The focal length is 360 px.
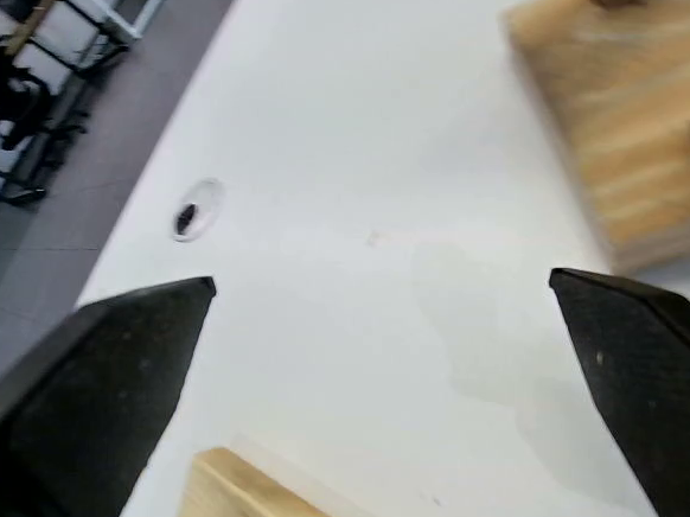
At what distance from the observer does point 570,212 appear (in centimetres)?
14.8

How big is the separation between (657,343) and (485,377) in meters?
0.089

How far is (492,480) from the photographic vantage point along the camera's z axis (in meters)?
0.127

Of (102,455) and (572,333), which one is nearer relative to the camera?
(102,455)

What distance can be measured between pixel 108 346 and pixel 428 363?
0.127 m

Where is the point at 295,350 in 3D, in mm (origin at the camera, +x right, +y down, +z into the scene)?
(-27, 51, 199)

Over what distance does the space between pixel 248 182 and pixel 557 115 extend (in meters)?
0.216

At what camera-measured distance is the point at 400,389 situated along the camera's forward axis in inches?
6.25

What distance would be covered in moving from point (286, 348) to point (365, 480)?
8.0cm

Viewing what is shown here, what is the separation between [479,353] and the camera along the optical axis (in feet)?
0.482

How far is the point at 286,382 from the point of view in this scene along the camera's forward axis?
0.194 metres

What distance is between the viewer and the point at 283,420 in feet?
0.606

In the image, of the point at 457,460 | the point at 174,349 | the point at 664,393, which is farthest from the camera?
the point at 457,460

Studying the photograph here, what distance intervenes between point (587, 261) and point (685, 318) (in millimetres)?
87

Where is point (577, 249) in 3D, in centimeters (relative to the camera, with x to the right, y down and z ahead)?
(9.3, -0.4, 14.1)

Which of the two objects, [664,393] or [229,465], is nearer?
[664,393]

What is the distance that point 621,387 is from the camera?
0.228 feet

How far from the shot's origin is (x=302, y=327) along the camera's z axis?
20.2 cm

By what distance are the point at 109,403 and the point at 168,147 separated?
380 mm

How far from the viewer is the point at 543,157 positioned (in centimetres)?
16.5

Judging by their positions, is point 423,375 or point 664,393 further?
point 423,375

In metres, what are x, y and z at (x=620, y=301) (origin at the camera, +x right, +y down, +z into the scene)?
(0.054, 0.009, 0.069)

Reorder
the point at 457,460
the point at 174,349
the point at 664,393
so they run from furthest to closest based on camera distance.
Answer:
the point at 457,460, the point at 174,349, the point at 664,393
